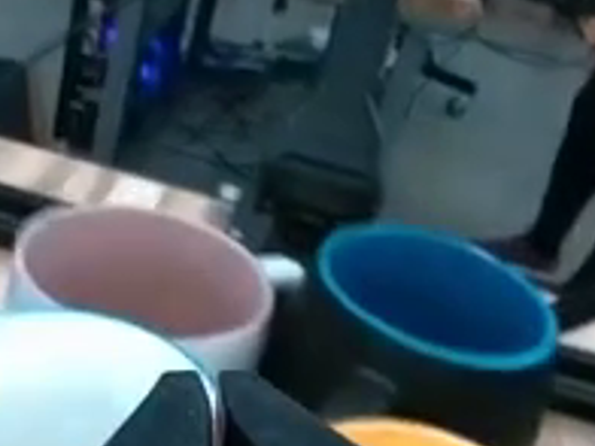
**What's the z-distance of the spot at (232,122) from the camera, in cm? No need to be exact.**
~333 cm

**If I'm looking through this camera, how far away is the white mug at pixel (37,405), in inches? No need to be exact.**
~10 in

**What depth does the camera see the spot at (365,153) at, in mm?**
~664 mm

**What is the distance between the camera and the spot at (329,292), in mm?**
~353 mm

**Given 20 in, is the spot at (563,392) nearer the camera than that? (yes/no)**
no

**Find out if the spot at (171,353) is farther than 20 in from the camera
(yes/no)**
no

